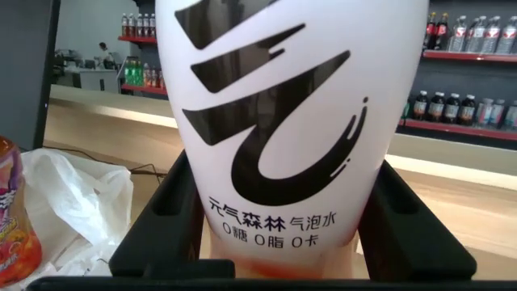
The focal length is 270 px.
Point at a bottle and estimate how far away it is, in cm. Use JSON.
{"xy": [421, 101], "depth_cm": 166.7}
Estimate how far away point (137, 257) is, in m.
0.07
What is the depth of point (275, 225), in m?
0.07
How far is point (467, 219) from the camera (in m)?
0.44
